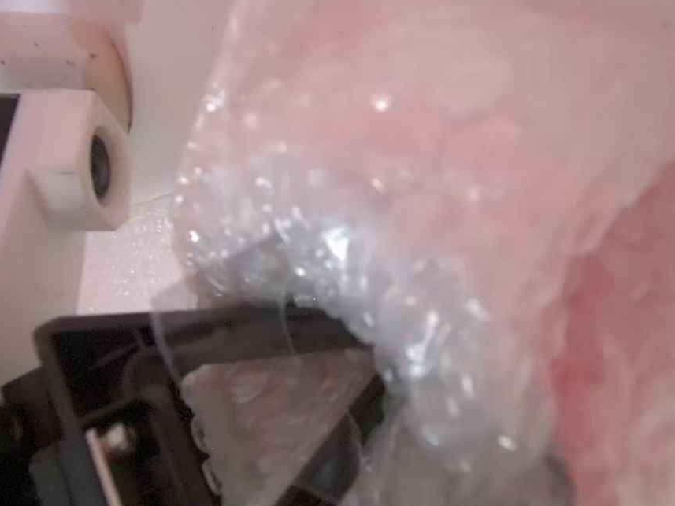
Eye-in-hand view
**What is the depth value of the surface at (129,65)? (in cm)**
34.9 centimeters

**Compute the depth of the surface at (45,38) in camera coordinates. (in cm)**
31.1 centimeters

**Camera-to-surface at (27,419) range? (in cm)**
11.3 centimeters

**The surface at (45,38) and the surface at (131,415): distance? (in cm)**
28.2 centimeters

**distance from camera to the surface at (338,456)? (in cm)**
10.9 centimeters

**From this vantage point, how far off is the surface at (250,334)? (in cm)**
11.5 centimeters

**the depth at the surface at (210,435)? (in cm)**
11.4 centimeters

